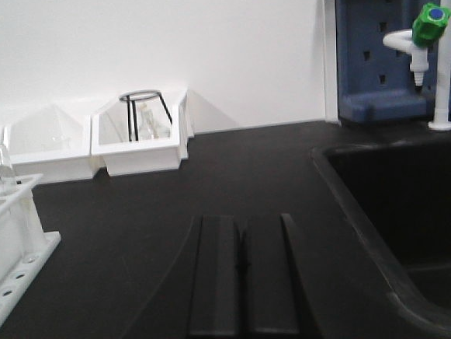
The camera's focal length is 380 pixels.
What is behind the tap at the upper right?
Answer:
A blue panel is behind the tap.
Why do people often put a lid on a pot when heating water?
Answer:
A lid keeps the heat in, so the water boils sooner.
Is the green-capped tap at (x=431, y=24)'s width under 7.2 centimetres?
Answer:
Yes.
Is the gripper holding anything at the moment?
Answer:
No, nothing that can be seen.
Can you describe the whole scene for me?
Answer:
A dark bench top stretches away from the camera, with a dark sink set into its right side. White racks or trays stand to the left and at the back, in front of a pale wall. Dark gripper fingers show at the bottom edge.
